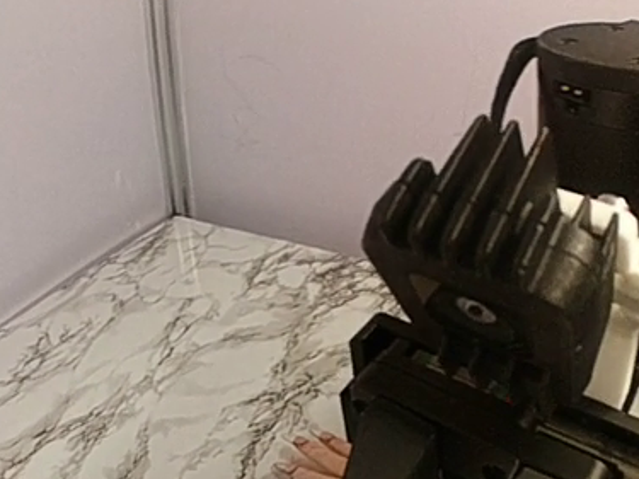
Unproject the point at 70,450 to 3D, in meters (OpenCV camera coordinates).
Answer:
(-0.223, 0.186, 0.458)

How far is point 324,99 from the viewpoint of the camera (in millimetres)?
747

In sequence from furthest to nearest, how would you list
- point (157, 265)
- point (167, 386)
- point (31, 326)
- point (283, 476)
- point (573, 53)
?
point (157, 265), point (31, 326), point (167, 386), point (283, 476), point (573, 53)

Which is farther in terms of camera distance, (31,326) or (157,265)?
(157,265)

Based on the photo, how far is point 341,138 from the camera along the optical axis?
2.490ft

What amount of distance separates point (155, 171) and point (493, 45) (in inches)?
21.13

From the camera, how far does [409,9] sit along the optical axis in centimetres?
64.2

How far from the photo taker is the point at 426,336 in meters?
0.11

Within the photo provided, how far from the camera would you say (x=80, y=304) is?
2.190 ft

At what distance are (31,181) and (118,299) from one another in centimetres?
19.0

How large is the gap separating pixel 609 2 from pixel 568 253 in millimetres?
597

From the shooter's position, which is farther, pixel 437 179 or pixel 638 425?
pixel 638 425

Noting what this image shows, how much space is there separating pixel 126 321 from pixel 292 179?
0.32 metres

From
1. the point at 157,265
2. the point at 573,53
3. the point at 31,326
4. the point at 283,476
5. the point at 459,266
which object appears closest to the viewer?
the point at 459,266

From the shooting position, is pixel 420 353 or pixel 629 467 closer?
pixel 629 467

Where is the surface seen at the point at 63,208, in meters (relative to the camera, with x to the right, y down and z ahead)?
(-0.344, -0.044, 0.724)

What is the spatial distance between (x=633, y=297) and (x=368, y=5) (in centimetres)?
63.8

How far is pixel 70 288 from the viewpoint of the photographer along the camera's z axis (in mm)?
702

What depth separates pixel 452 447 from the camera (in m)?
0.13

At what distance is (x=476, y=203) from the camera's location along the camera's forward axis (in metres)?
0.08

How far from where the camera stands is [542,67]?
159 mm

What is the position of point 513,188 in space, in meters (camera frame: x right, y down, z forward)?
(0.026, -0.007, 0.075)

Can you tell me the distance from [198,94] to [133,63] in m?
0.11
